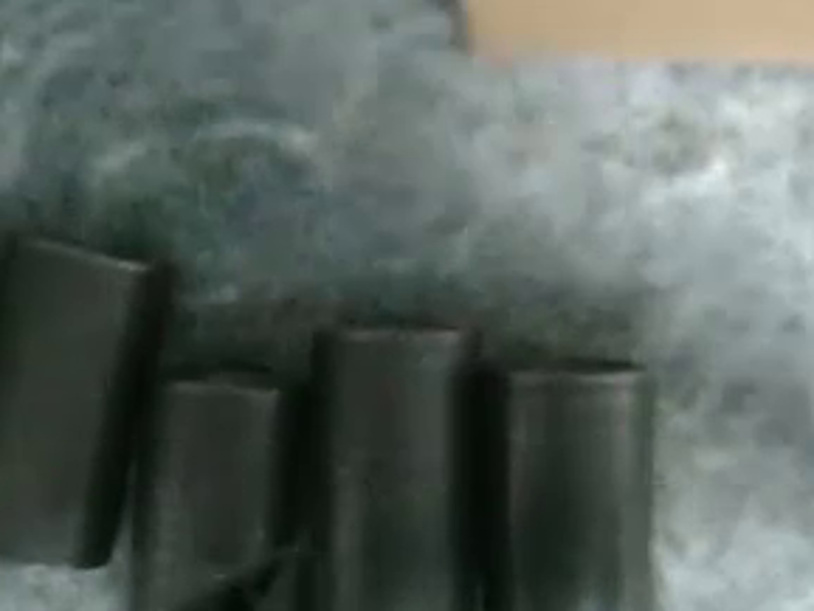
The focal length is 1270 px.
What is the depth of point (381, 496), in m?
0.126
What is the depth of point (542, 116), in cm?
13.6
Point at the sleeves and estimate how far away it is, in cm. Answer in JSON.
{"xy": [392, 491], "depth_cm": 12.5}
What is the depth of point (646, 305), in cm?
13.6
